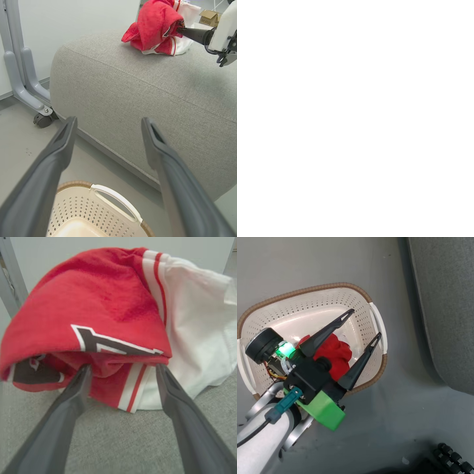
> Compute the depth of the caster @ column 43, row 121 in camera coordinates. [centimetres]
59.6 centimeters.
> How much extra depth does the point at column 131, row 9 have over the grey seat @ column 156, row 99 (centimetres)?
79.6 centimeters.
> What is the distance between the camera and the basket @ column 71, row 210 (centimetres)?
37.7 centimeters.
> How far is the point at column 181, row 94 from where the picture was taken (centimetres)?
32.6 centimeters.
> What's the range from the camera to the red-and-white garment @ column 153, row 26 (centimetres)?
33.0 centimeters.
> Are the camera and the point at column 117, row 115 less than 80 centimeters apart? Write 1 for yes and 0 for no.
1
